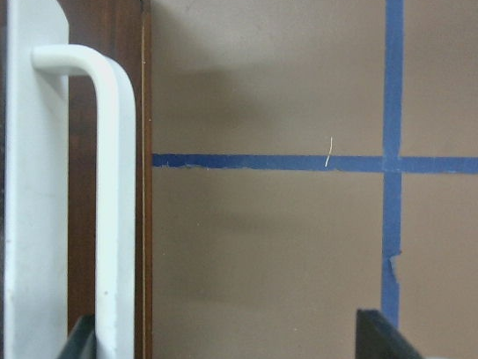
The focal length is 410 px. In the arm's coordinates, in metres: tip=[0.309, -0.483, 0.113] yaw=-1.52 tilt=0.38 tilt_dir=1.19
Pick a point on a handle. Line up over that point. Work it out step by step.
Handle: at (40, 57)
Spot straight below the gripper: (277, 269)
Offset right in the image ~ -0.054 m
Offset up in the image ~ 0.099 m
Image right, in the arm's axes = (cos(yaw), sin(yaw)) = (cos(-1.52), sin(-1.52)) = (0.051, -0.999)
Image up, in the arm's axes = (-sin(yaw), cos(yaw)) = (0.999, 0.051)
Move = offset right * image right + offset up * image up = -0.054 * (0.051, -0.999) + 0.099 * (0.999, 0.051) = (0.096, 0.059) m
Target = tip + move = (0.309, -0.483) + (0.096, 0.059) = (0.405, -0.424) m
Length of the move = sqrt(0.096**2 + 0.059**2) = 0.113 m
Lined up before the move (within 0.02 m)? 0.113 >= 0.02, so no
